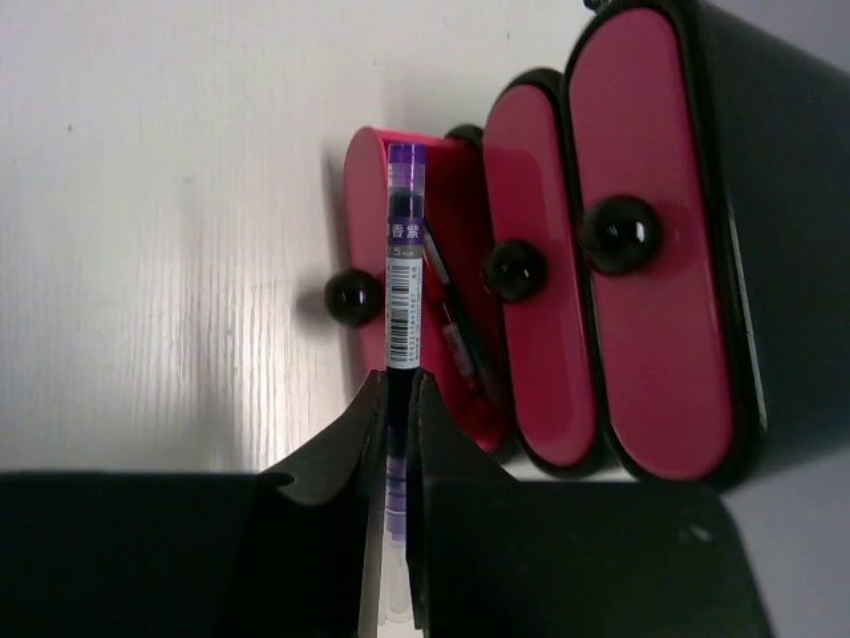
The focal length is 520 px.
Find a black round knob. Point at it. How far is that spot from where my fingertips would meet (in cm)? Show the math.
Where the fingertips would meet: pixel (403, 385), depth ≈ 14.9 cm
Black round knob: pixel (620, 229), depth ≈ 17.9 cm
Ahead = object depth - fingertip depth = 17.9 - 14.9 = 3.0 cm
Right of the fingertips ≈ 7.4 cm
Down from the fingertips ≈ -5.0 cm
Total distance = √(ahead² + right² + down²) = √(3.0² + 7.4² + (-5.0)²) = 9.4 cm
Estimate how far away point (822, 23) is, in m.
0.349
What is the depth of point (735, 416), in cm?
16.8
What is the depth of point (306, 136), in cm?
29.5
